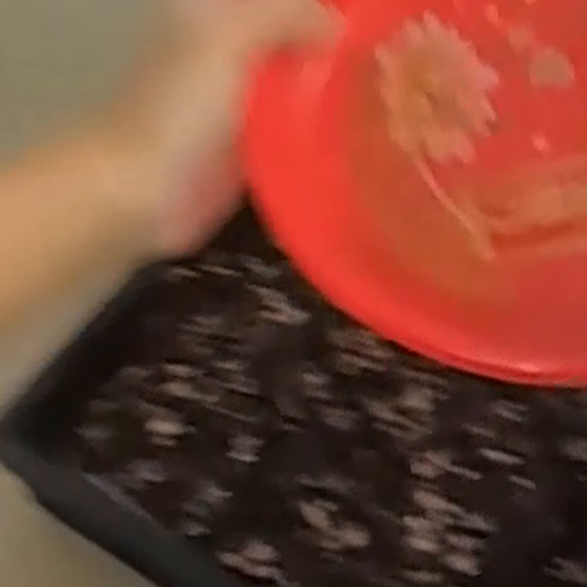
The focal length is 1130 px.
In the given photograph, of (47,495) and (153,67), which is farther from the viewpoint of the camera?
(47,495)

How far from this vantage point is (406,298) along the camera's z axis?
36.1 cm

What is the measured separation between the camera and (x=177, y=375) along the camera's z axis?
99.2 centimetres

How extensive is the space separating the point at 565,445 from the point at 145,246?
1.835 feet

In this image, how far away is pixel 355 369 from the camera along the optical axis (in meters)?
0.929

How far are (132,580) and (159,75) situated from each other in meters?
0.711

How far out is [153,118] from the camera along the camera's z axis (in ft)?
1.244

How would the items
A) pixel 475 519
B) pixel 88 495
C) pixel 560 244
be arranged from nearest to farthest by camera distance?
pixel 560 244 → pixel 475 519 → pixel 88 495

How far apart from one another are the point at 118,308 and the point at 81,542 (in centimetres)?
21.5

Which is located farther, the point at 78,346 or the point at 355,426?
the point at 78,346

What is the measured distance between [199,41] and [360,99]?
0.202 ft

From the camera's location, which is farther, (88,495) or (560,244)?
(88,495)

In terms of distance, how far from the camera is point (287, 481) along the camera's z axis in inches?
35.59

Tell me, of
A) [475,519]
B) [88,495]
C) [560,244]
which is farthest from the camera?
[88,495]

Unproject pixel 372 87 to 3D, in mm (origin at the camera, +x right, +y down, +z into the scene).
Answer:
(28, -74, 411)

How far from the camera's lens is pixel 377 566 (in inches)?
34.41

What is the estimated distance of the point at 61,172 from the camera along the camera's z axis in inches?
15.11

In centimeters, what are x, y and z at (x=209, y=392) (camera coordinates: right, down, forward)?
(-7.2, 8.5, 97.8)

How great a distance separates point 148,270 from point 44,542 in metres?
0.262

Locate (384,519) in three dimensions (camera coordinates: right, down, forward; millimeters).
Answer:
(71, 177, 872)

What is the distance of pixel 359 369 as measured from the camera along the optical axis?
92.9cm

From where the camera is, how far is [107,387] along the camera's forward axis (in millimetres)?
1031

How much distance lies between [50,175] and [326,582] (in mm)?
583
